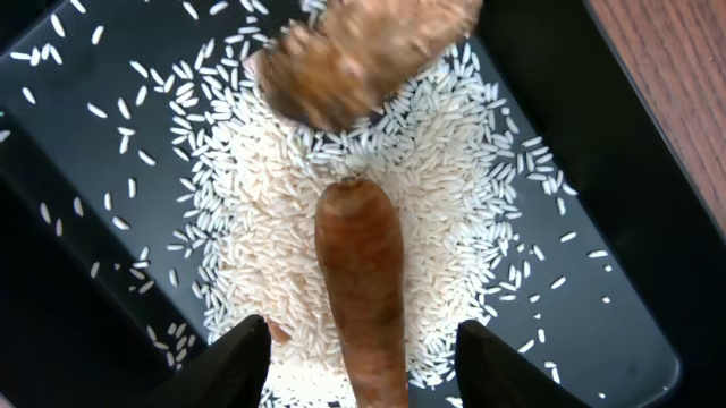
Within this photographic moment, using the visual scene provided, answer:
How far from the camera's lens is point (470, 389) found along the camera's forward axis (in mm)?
85

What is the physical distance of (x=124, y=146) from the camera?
5.15 inches

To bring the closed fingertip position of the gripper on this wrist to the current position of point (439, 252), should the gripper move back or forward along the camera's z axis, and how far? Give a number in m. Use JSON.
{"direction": "forward", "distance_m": 0.039}

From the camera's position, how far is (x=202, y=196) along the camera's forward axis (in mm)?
133

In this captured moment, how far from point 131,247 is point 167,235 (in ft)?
0.051

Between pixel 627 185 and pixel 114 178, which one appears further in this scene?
pixel 114 178

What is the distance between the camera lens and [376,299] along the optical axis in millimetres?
109

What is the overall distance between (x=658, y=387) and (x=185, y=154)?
0.201 metres

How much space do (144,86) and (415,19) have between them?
0.095 metres

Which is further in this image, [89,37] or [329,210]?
[89,37]

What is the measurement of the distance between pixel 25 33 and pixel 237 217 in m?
0.094

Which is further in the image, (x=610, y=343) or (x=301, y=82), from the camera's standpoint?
(x=610, y=343)

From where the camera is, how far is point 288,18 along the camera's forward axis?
0.401 feet

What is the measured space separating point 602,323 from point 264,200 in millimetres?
135

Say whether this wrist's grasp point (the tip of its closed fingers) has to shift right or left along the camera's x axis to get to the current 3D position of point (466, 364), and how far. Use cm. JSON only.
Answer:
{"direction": "right", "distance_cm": 2.5}

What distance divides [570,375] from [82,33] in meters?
0.218

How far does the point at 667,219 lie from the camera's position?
103 mm

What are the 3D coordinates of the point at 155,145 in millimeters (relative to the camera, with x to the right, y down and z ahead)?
(-74, -21, 130)

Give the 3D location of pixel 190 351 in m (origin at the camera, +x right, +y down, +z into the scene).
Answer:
(-0.069, 0.058, 0.144)

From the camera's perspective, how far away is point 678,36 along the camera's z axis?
12.4 centimetres

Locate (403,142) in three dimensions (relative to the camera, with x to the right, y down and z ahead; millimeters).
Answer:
(13, -22, 127)

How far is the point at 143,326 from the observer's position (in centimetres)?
14.3

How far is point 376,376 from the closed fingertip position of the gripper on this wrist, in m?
0.032

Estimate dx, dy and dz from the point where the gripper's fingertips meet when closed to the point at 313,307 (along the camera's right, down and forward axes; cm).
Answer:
(-1.8, 0.4, 4.2)

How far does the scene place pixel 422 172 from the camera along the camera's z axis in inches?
5.08
